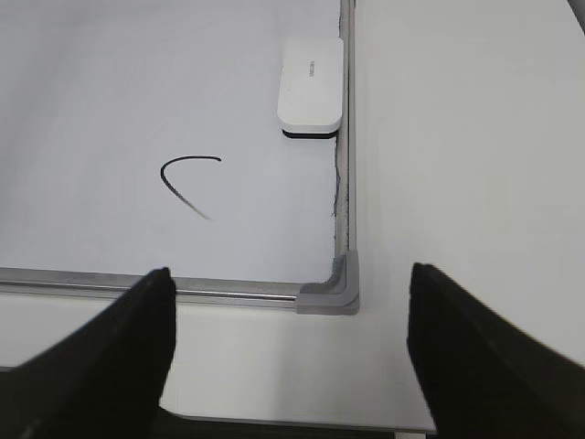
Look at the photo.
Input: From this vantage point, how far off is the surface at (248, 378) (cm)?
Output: 31.3 centimetres
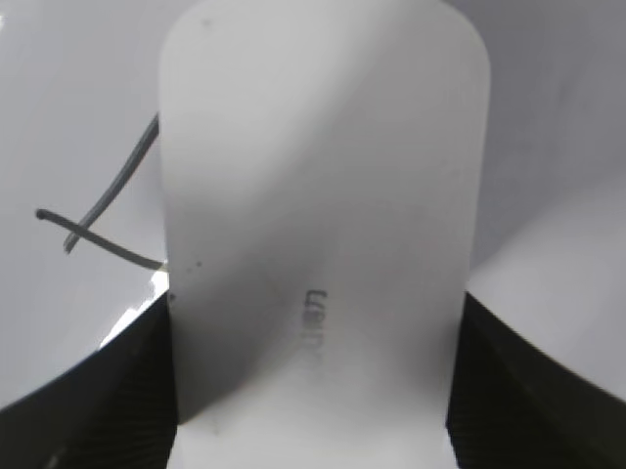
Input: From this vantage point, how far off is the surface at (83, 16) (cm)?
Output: 14.2 centimetres
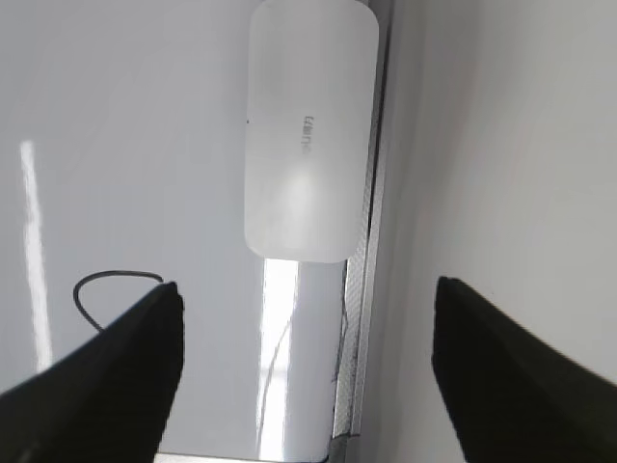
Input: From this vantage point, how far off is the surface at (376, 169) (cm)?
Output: 26.7 centimetres
